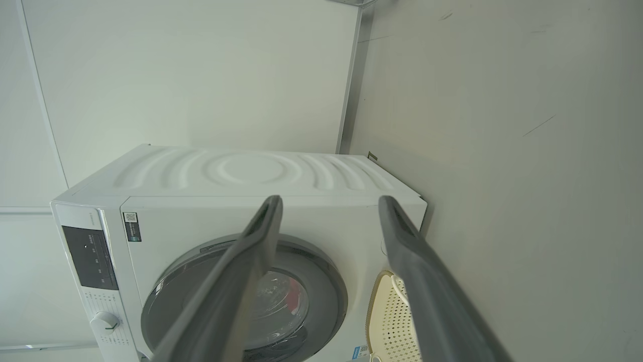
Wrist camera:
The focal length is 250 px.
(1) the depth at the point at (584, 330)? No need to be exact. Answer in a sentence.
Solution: The distance between the lens and the point at (584, 330) is 12 in.
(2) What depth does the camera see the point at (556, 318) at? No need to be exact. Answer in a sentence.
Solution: From the lens, the point at (556, 318) is about 13 in away.
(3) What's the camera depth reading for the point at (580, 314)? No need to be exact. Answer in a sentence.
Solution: In this image, the depth of the point at (580, 314) is roughly 12 in.
